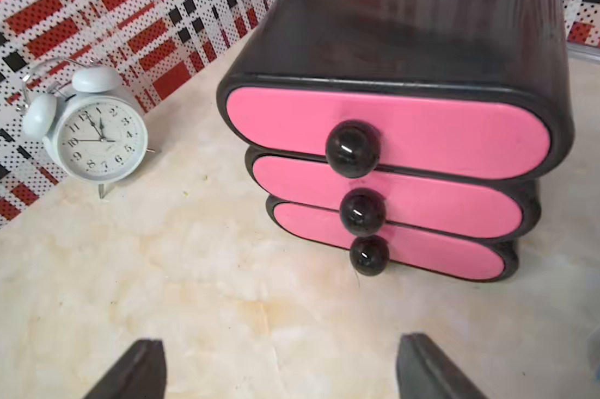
Horizontal alignment with the glossy top knob at pixel (x=351, y=148) requires moving which way, left or right? Answer: right
In the direction the gripper is pointing, how far off is the glossy top knob at pixel (x=351, y=148)? Answer: 4.5 inches
Relative to the hand, does the alarm clock at pixel (x=94, y=136) fall on the left or right? Answer: left
tcp to the alarm clock at pixel (x=94, y=136) along the approach axis, how far Answer: 13.0 inches
